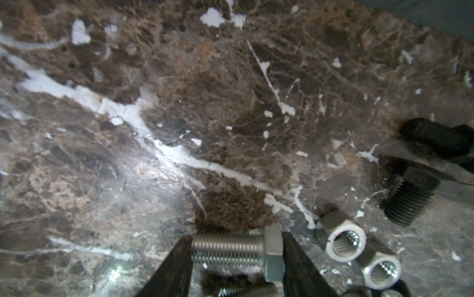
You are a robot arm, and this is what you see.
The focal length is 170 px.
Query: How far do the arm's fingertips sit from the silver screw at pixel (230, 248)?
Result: 0.7 centimeters
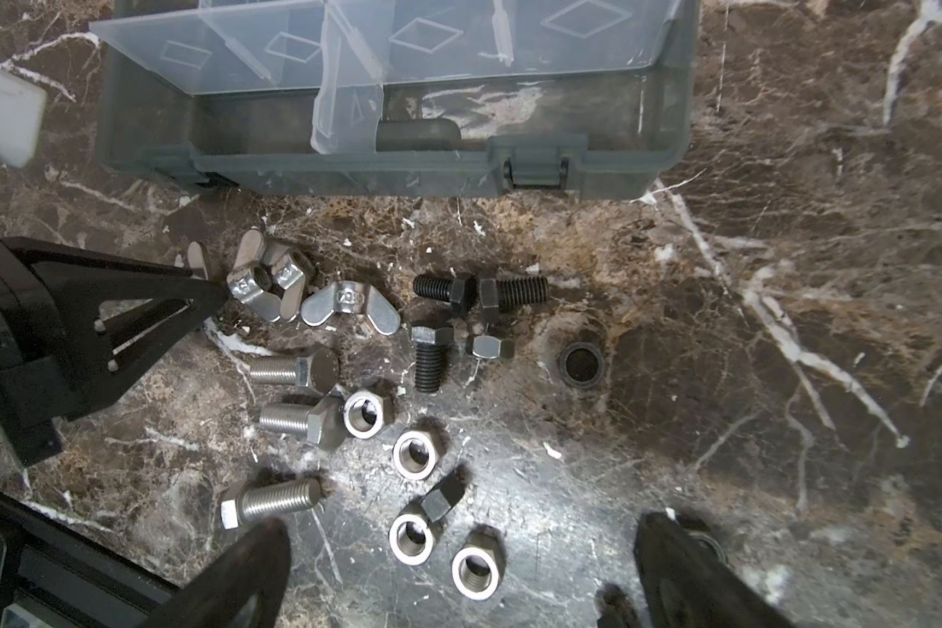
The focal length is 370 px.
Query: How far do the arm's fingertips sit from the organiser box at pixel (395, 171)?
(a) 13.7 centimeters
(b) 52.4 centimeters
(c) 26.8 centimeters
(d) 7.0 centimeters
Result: (a)
